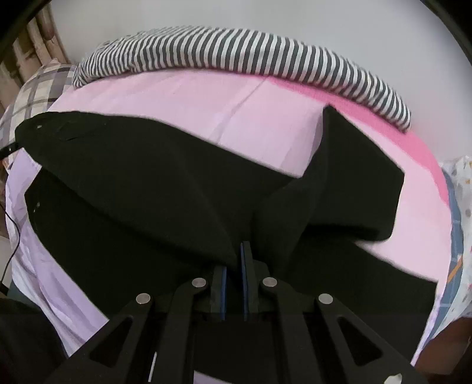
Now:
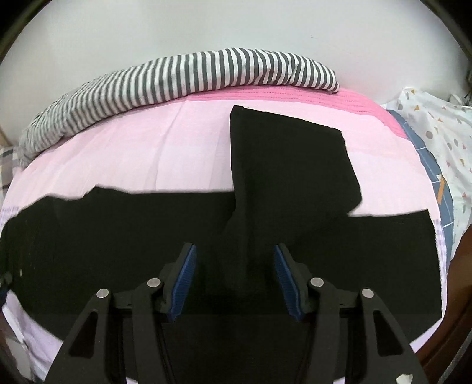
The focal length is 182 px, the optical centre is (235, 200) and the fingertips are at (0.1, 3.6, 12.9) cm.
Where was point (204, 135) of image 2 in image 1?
[277, 120]
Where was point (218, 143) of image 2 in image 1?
[290, 133]
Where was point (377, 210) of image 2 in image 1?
[398, 260]
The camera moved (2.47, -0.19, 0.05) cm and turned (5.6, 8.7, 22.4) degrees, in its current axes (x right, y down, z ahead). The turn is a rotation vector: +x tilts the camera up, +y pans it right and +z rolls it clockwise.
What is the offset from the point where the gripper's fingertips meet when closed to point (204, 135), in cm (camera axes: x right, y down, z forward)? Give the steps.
Same point in image 1: (277, 120)
Lens distortion: too large to triangulate
Depth ~ 25.8 cm
Right of the camera ~ -4.6 cm
Down from the camera ~ -9.8 cm
From the fingertips = (right, down, depth) - fingertips = (-4.6, -9.8, 25.8) - (0.1, 3.6, 12.9) = (-4.7, -13.4, 12.9) cm
Between the fingers? no
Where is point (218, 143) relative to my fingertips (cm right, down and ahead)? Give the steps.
Same point in image 1: (290, 133)
Lens distortion: too large to triangulate
Depth ~ 24.8 cm
Right of the camera ~ -2.4 cm
Down from the camera ~ -8.1 cm
From the fingertips = (right, down, depth) - fingertips = (-2.4, -8.1, 24.8) - (0.1, 3.6, 12.9) = (-2.5, -11.7, 11.9) cm
Between the fingers? no
